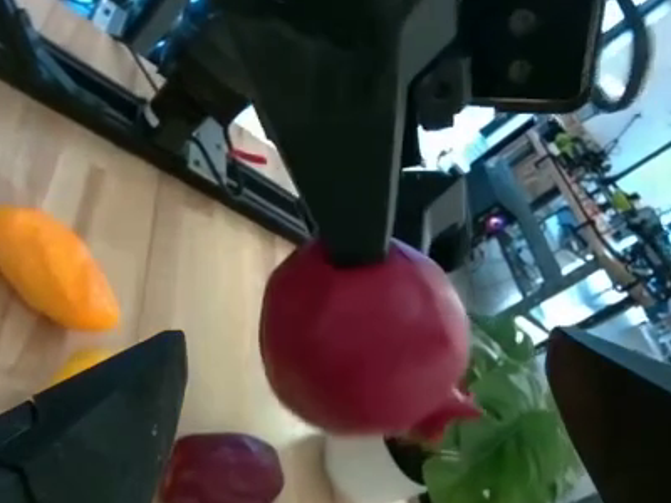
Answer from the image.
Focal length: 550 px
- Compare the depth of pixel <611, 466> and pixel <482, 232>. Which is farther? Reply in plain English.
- Pixel <482, 232> is farther.
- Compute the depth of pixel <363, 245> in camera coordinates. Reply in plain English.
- 11.3 cm, roughly.
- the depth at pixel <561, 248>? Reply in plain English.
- Depth: 353.0 cm.
